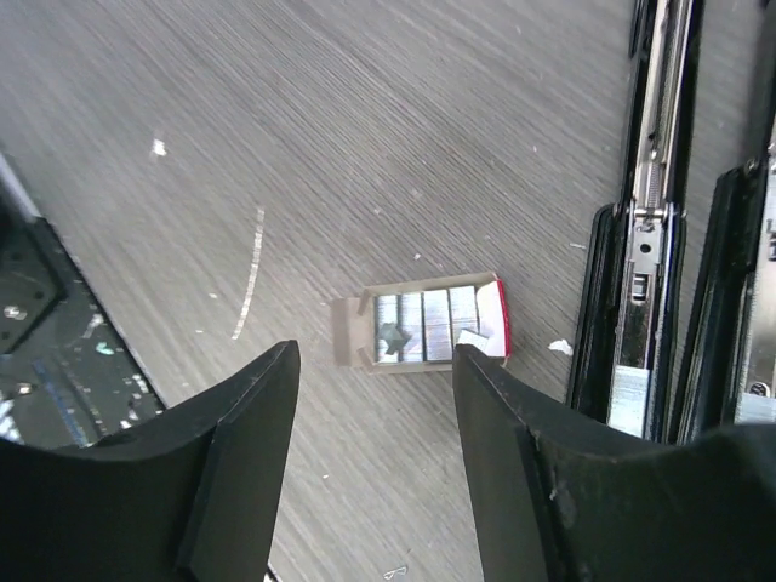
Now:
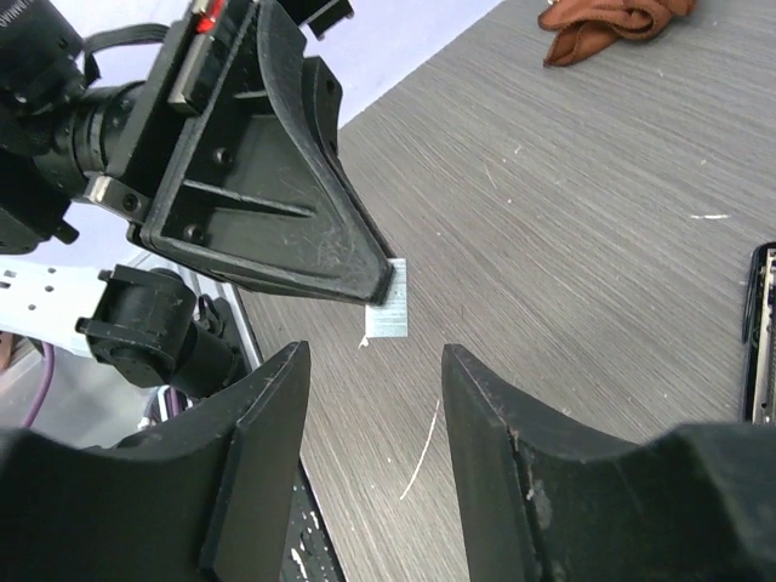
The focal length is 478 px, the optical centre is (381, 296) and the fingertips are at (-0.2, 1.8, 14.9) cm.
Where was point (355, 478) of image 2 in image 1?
[178, 326]
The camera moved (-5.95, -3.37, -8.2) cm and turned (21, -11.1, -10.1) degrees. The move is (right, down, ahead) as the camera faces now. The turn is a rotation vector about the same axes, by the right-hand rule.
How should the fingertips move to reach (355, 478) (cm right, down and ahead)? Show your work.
Same point in image 1: (178, 326)
Lens distortion: small
Without the rotation = (178, 326) rotated by (-21, 11.1, 10.1) degrees = (251, 476)
Shift in x = 251 - 355 = -104 px
Pixels from centre = 251 - 381 = -130 px
Depth = (focal length × move right - pixels from centre × move ahead) / shift = (478 × (-5.95) - (-130) × (-8.2)) / (-104) = (-2844.1 - 1066) / (-104) = -3910.1 / (-104) = 37.6 cm
Right of the camera = (x - centre x) × depth / focal length = (355 - 381) × 37.6 / 478 = -2.0 cm
Down from the camera = (y - centre y) × depth / focal length = (478 - 296) × 37.6 / 478 = 14.3 cm
Offset = (right, down, depth) - fingertips = (-2.0, 14.3, 37.6) - (-0.2, 1.8, 14.9) = (-1.8, 12.5, 22.7) cm
Between the fingers? no
